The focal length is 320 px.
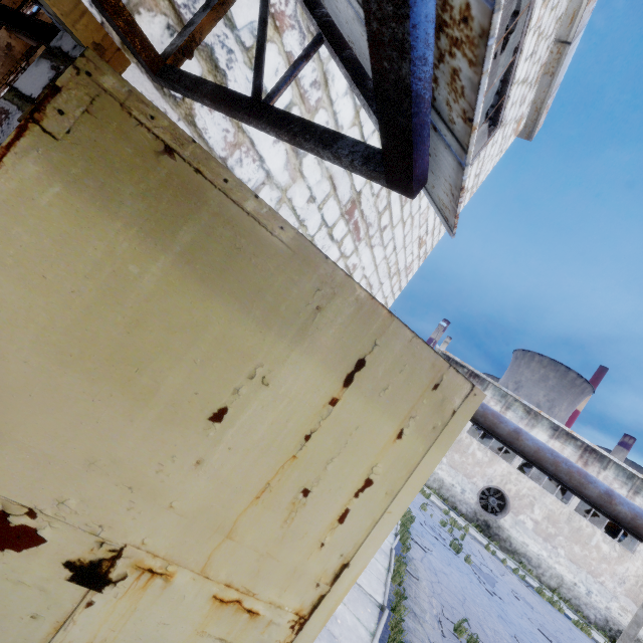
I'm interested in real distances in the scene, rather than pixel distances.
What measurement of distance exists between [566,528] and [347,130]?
30505 millimetres

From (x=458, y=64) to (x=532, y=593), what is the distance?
26.3 m

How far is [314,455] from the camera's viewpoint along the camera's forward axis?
6.02ft

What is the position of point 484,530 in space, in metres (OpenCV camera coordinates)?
(12.04, 15.44, 23.70)

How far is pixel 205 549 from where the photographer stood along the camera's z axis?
1.73 meters

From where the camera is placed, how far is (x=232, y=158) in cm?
217

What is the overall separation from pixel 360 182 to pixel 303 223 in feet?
2.98

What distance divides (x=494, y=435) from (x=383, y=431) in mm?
9368

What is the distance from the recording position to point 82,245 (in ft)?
4.61

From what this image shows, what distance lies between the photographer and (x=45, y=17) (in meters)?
15.9

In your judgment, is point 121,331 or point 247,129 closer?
point 121,331

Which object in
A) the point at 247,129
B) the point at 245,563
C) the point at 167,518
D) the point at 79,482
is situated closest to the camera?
the point at 79,482

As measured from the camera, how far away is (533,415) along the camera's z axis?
24.9 meters

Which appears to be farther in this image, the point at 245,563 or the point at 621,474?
the point at 621,474

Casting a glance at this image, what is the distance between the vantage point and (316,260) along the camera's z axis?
1.69m

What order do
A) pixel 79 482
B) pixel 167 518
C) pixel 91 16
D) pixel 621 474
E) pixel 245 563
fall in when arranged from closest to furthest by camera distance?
pixel 91 16
pixel 79 482
pixel 167 518
pixel 245 563
pixel 621 474

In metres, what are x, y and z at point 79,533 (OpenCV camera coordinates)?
(-1.17, 1.02, 1.55)

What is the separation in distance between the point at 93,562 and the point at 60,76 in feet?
7.22

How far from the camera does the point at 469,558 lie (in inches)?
581

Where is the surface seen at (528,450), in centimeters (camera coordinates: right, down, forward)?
(535, 333, 829)

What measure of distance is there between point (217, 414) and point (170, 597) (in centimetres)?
103

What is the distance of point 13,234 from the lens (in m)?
1.33
